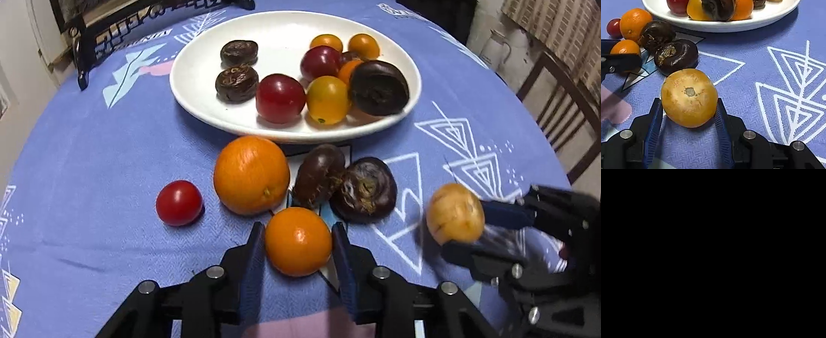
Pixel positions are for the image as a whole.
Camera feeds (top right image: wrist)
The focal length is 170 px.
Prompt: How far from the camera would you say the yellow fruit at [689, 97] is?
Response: about 10.9 centimetres

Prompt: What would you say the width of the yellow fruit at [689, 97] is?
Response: about 3.8 centimetres

